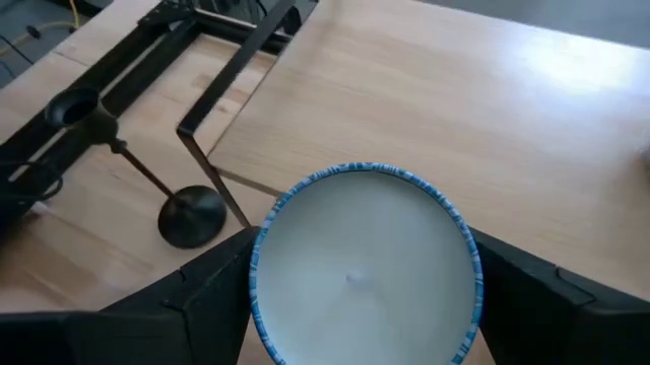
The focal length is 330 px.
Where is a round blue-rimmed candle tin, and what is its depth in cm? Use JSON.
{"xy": [363, 269], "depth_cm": 8.7}
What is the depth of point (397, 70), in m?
0.22
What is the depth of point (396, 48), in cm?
23.2
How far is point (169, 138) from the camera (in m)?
0.39
